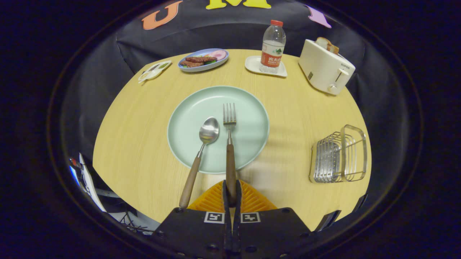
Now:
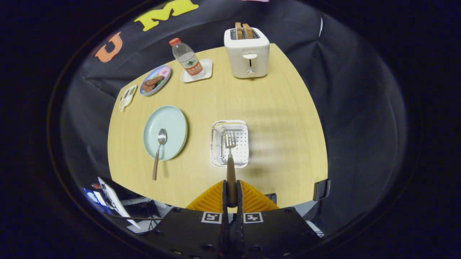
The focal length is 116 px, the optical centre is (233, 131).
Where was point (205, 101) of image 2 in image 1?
[286, 101]
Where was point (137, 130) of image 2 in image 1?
[155, 111]
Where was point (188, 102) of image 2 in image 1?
[261, 95]
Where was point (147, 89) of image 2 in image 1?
[191, 64]
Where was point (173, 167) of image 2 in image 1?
hidden
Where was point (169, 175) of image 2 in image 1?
hidden
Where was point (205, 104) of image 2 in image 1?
[286, 104]
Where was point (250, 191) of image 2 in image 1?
on the gripper
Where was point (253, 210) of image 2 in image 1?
on the gripper
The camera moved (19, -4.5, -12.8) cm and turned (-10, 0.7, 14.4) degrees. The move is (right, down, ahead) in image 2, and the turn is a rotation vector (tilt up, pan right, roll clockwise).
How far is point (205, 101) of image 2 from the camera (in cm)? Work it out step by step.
In image 1: (286, 101)
Lens distortion: too large to triangulate
Depth by eye ~ 36.7 cm
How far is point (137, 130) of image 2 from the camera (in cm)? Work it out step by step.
In image 1: (155, 111)
Lens distortion: too large to triangulate
Depth by eye ~ 37.6 cm
